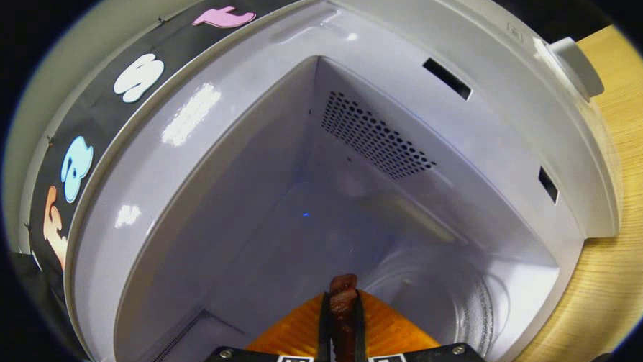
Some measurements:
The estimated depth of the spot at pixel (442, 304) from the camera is 13.8 centimeters.
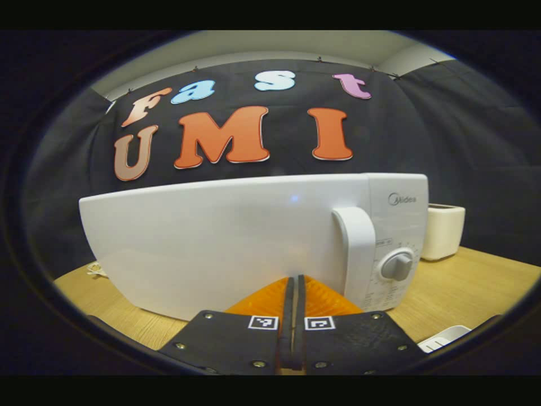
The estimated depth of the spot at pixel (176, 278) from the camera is 14.6 centimeters.
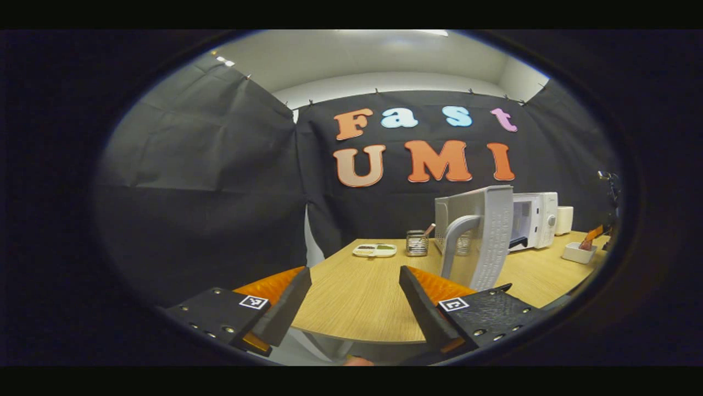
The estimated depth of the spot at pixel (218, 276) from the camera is 50.7 centimeters.
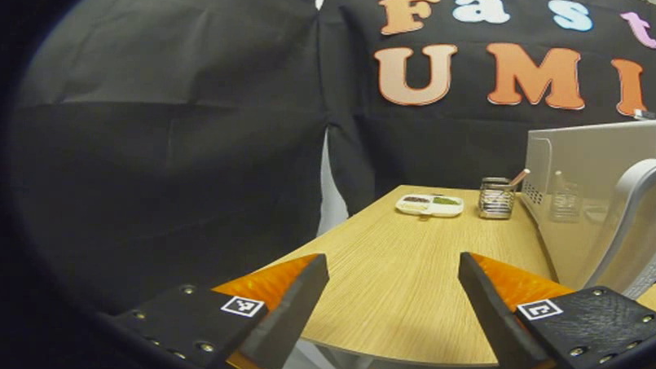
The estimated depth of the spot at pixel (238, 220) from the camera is 80.8 centimeters.
